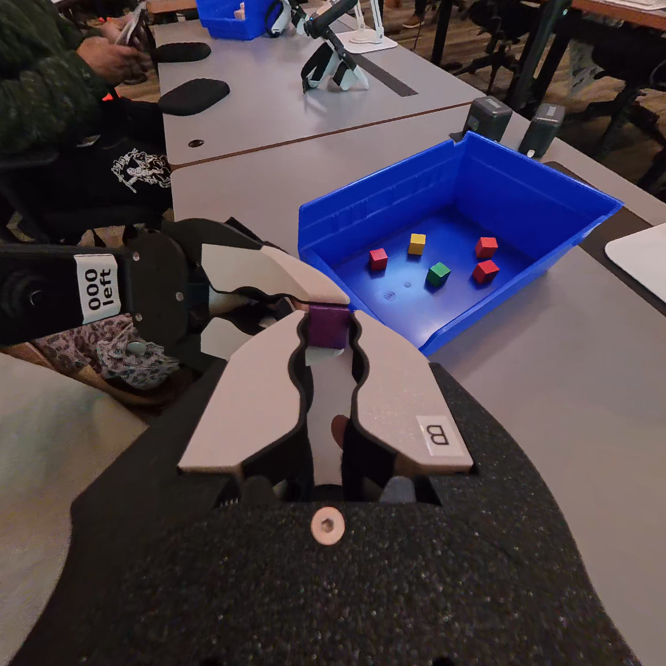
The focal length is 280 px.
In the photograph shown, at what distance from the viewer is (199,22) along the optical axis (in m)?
1.145

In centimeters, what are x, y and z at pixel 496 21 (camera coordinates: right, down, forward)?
(94.8, -180.3, 161.7)

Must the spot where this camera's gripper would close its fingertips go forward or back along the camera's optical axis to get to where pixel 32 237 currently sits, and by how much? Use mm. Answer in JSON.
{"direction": "forward", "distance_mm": 751}

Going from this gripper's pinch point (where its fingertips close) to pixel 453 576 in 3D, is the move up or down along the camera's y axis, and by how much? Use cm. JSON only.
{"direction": "down", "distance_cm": 4.7}

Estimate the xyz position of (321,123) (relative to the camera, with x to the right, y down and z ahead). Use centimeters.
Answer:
(-2.6, -47.8, 63.7)

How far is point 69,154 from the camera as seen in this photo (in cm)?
77.0

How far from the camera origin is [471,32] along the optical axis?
3089mm

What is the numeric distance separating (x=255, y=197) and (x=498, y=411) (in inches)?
19.57

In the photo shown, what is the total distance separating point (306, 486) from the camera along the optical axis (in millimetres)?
254

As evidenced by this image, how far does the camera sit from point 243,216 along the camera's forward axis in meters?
0.473

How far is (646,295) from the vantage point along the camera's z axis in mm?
357

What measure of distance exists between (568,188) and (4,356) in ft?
2.001

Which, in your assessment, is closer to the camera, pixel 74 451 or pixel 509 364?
pixel 74 451

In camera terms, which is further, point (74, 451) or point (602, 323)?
point (602, 323)

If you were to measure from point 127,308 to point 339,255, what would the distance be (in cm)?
27.3

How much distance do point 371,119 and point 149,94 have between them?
3.134 meters

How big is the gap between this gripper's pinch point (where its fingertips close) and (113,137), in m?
1.081

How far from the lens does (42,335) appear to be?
137 millimetres

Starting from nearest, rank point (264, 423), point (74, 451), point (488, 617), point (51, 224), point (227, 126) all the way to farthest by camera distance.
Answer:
point (488, 617), point (264, 423), point (74, 451), point (227, 126), point (51, 224)

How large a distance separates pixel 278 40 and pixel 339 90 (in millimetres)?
490

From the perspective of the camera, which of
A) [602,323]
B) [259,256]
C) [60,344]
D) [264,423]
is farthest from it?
[602,323]

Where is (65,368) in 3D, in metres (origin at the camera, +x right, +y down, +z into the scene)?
(-0.266, 0.035, 0.277)

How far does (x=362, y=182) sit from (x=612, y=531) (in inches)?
16.41

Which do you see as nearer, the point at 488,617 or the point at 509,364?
the point at 488,617

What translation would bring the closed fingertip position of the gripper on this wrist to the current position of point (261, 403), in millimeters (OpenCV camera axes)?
(-19, 28, -66)

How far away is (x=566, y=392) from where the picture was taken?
0.974 ft

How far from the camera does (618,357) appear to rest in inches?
12.41
